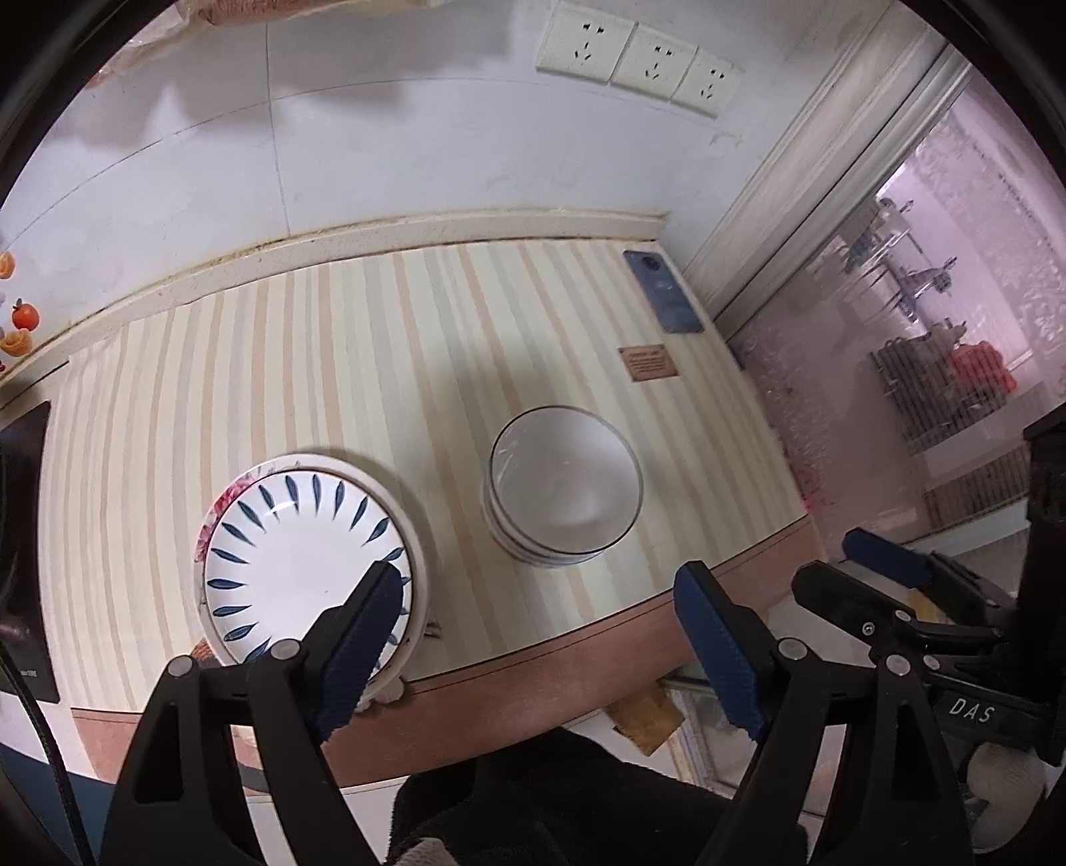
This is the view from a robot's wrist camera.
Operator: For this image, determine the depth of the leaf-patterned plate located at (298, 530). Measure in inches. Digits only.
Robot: 11.5
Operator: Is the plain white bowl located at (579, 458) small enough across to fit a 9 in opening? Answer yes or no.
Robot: Yes.
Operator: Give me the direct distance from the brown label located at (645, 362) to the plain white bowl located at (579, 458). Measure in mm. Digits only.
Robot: 232
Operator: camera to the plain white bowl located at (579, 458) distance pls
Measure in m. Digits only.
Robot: 0.303
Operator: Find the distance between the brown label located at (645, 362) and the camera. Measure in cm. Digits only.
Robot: 47.7
